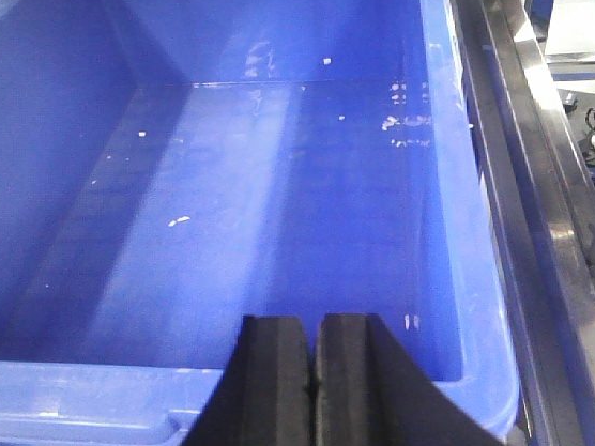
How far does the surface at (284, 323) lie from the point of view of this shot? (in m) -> Approx. 0.111 m
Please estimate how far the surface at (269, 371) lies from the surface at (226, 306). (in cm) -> Approx. 32.8 cm
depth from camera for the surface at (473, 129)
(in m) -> Approx. 0.571 m
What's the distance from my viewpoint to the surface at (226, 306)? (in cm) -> Approx. 41.6 cm
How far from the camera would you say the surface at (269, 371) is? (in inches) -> Approx. 3.7 in
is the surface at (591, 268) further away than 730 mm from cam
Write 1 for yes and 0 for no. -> 0
